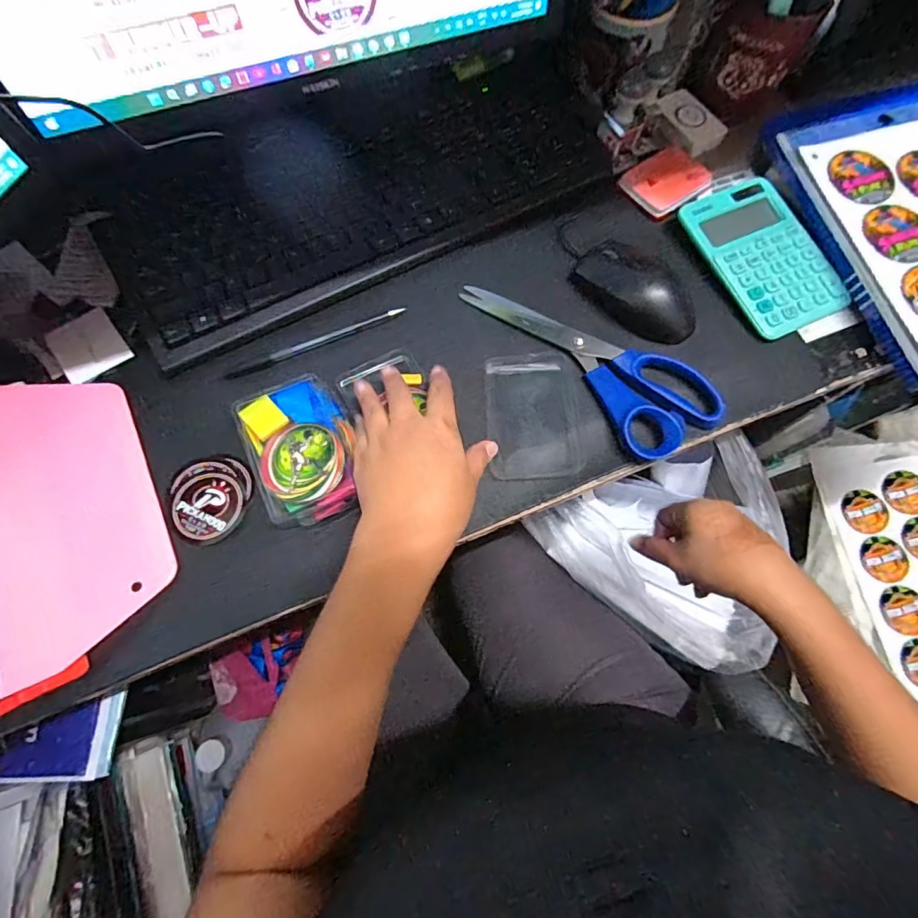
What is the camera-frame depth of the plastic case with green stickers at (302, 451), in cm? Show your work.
Edges: (280, 385), (327, 519)
Real size parallel to the image plane ≈ 10.8 cm
Size in the image = sqrt((327 - 280)^2 + (519 - 385)^2) = 142 px
Focal length ≈ 490 px
Depth = focal length * real size / size in the image = 490 * 10.8 / 142 = 37.3 cm
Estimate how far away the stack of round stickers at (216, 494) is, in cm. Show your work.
Edges: (212, 456), (212, 543)
Real size parallel to the image plane ≈ 6.6 cm
Size in the image = 543 - 456 = 87 px
Depth = focal length * real size / size in the image = 490 * 6.6 / 87 = 37.2 cm
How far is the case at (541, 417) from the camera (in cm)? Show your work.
Edges: (534, 354), (534, 481)
Real size parallel to the image plane ≈ 10.3 cm
Size in the image = 481 - 354 = 127 px
Depth = focal length * real size / size in the image = 490 * 10.3 / 127 = 39.7 cm
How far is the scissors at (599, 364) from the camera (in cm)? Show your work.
Edges: (465, 285), (656, 461)
Real size parallel to the image plane ≈ 21.9 cm
Size in the image = sqrt((656 - 465)^2 + (461 - 285)^2) = 260 px
Depth = focal length * real size / size in the image = 490 * 21.9 / 260 = 41.3 cm
